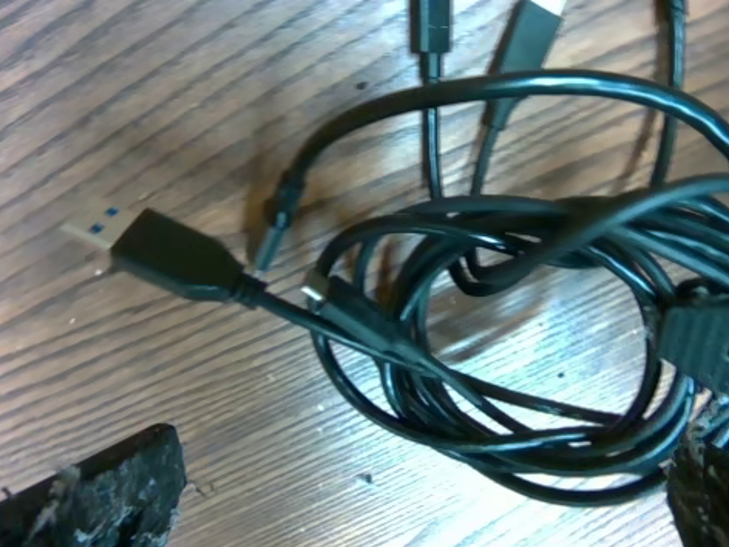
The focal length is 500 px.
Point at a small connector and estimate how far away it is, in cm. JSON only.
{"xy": [161, 249], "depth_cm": 12.6}
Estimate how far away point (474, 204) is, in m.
0.130
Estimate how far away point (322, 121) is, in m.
0.153
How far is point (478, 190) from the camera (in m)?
0.169
